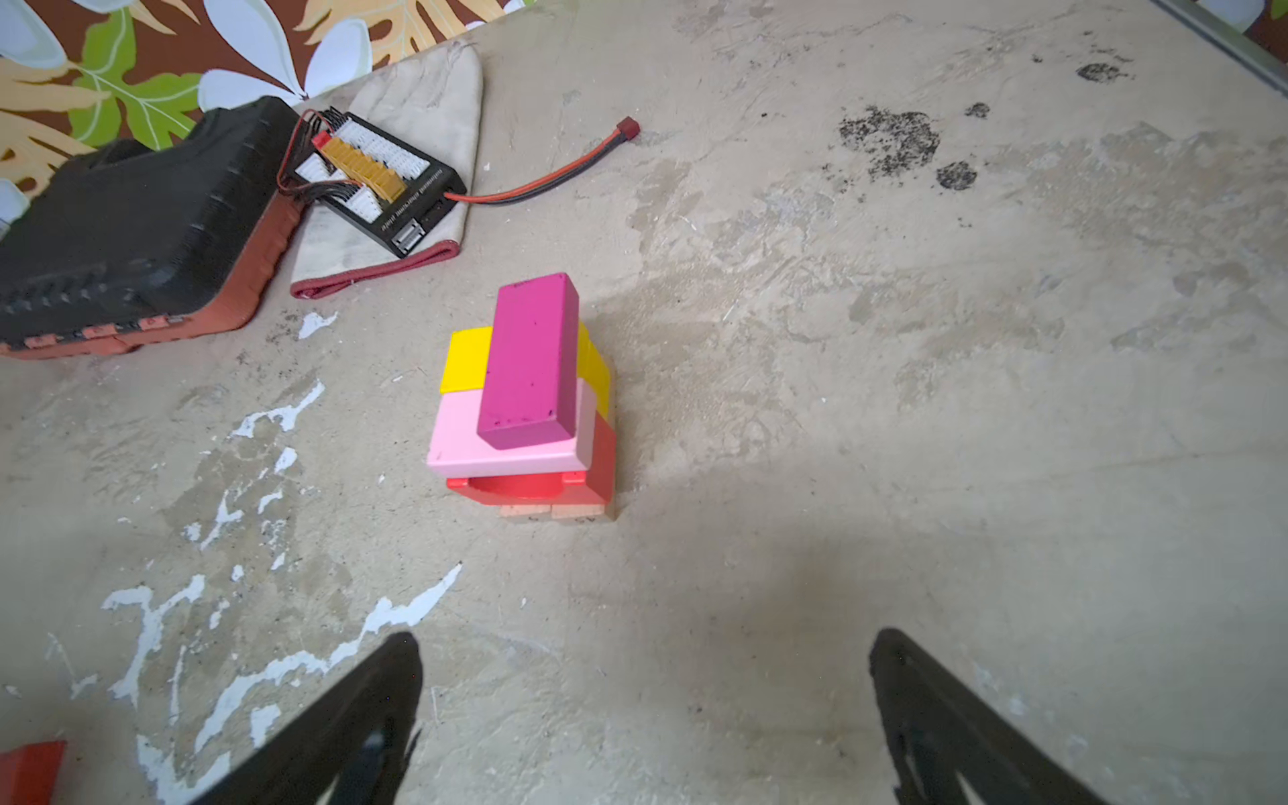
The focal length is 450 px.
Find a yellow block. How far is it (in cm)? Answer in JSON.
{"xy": [471, 342], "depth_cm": 19.0}
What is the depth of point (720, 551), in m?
0.186
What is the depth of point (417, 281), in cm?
30.8
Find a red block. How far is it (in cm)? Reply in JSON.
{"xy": [583, 488], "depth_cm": 17.1}
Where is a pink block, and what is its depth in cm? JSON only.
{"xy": [530, 384], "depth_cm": 15.1}
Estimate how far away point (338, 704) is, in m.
0.076
